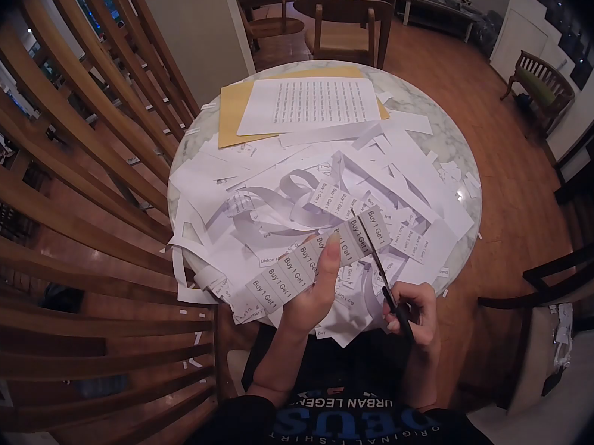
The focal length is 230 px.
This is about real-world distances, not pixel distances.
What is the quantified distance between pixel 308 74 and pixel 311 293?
0.554m

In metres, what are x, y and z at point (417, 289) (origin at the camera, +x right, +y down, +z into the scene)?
(0.140, 0.077, 0.234)

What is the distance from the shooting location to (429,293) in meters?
0.226

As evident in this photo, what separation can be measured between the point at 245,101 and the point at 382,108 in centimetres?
32.3

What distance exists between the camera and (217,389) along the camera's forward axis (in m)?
0.782

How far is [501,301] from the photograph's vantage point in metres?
0.821

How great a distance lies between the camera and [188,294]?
385 mm

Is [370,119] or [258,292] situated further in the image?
[370,119]

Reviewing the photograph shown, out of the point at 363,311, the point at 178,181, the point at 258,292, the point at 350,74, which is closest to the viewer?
the point at 258,292

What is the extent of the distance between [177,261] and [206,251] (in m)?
0.073

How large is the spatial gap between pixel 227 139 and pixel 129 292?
48.1 centimetres

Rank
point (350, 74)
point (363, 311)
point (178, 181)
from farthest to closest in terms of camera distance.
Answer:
1. point (350, 74)
2. point (178, 181)
3. point (363, 311)

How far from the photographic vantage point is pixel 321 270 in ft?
0.671

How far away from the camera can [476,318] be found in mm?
826

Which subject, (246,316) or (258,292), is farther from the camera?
(246,316)

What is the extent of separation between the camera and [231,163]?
429 millimetres

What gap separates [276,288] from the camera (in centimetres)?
20.1

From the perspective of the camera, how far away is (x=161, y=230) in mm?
616

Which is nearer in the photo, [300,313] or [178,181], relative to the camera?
[300,313]

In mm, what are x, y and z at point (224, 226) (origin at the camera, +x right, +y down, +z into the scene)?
(-122, 7, 375)

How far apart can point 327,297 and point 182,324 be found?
2.135 feet

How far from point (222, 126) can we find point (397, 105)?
406 mm

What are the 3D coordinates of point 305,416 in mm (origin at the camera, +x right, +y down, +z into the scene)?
(14, 266, 234)
